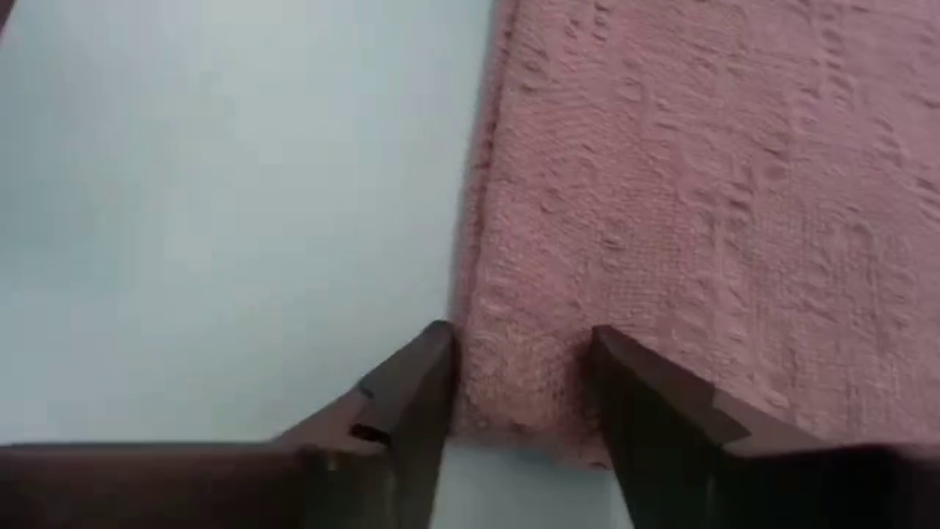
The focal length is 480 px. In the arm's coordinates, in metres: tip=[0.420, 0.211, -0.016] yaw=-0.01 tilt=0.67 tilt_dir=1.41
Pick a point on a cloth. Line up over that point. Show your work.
Cloth: pixel (702, 206)
Going straight down, the gripper lands at: (516, 347)
Offset right in the picture ≈ 0.052 m
Offset up in the picture ≈ 0.039 m
Picture right, in the arm's axes = (cos(yaw), sin(yaw)) = (cos(-0.01), sin(-0.01)) = (1.000, -0.010)
Picture up, in the arm's axes = (-sin(yaw), cos(yaw)) = (0.010, 1.000)
Move = offset right × picture right + offset up × picture up = 0.052 × (1.000, -0.010) + 0.039 × (0.010, 1.000) = (0.052, 0.038) m
Target = tip + move = (0.420, 0.211) + (0.052, 0.038) = (0.472, 0.249) m
Distance to move = √(0.052² + 0.038²) = 0.064 m
Lined up to begin with (within 0.02 m)? 0.064 ≥ 0.02, so no
